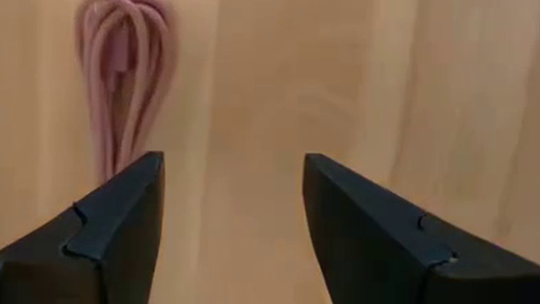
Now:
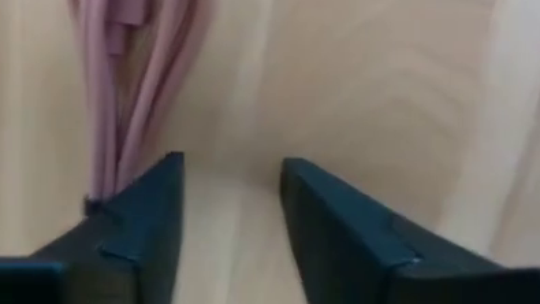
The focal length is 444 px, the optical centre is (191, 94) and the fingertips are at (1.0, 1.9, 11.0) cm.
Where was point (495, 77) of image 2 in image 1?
[369, 98]
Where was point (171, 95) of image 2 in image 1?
[150, 118]
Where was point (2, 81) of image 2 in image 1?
[36, 105]
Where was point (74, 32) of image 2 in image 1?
[82, 77]
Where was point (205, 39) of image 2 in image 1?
[172, 78]
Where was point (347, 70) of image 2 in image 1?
[271, 93]
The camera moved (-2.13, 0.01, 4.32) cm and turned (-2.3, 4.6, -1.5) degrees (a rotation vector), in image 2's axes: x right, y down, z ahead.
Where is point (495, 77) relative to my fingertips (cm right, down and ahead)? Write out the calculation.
Same point in image 1: (369, 98)
Lens distortion: small
Corrected for the turn = (369, 98) rotated by (2.3, -4.6, 1.5) degrees = (329, 84)
Disparity in x = 329 - 495 = -166 px
Pixels from centre = 329 - 191 = 138 px
Depth = (focal length × move right - pixels from centre × move ahead) / disparity = (444 × (-2.13) - 138 × 4.32) / (-166) = (-945.72 - 596.16) / (-166) = -1541.88 / (-166) = 9.3 cm
Right of the camera = (x - centre x) × depth / focal length = (495 - 191) × 9.3 / 444 = 6.4 cm
Down from the camera = (y - centre y) × depth / focal length = (77 - 94) × 9.3 / 444 = -0.4 cm
Offset = (right, down, depth) - fingertips = (6.4, -0.4, 9.3) - (1.0, 1.9, 11.0) = (5.4, -2.3, -1.7) cm
Would closing now pinch that exact spot? no
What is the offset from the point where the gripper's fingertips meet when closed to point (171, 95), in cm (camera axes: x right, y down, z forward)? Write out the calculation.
Same point in image 1: (150, 118)
Lens distortion: small
Corrected for the turn = (150, 118) rotated by (2.3, -4.6, 1.5) degrees = (113, 99)
Disparity in x = 113 - 171 = -58 px
Pixels from centre = 113 - 191 = -78 px
Depth = (focal length × move right - pixels from centre × move ahead) / disparity = (444 × (-2.13) - (-78) × 4.32) / (-58) = (-945.72 - (-336.96)) / (-58) = -608.76 / (-58) = 10.5 cm
Right of the camera = (x - centre x) × depth / focal length = (171 - 191) × 10.5 / 444 = -0.5 cm
Down from the camera = (y - centre y) × depth / focal length = (95 - 94) × 10.5 / 444 = 0.0 cm
Offset = (right, down, depth) - fingertips = (-0.5, 0.0, 10.5) - (1.0, 1.9, 11.0) = (-1.5, -1.9, -0.5) cm
Would closing now pinch that exact spot? no
